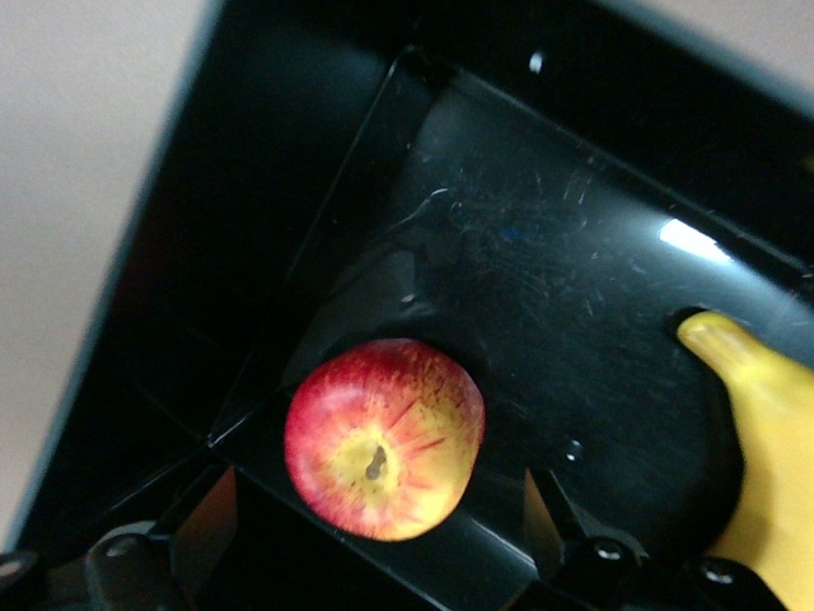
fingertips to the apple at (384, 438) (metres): 0.023
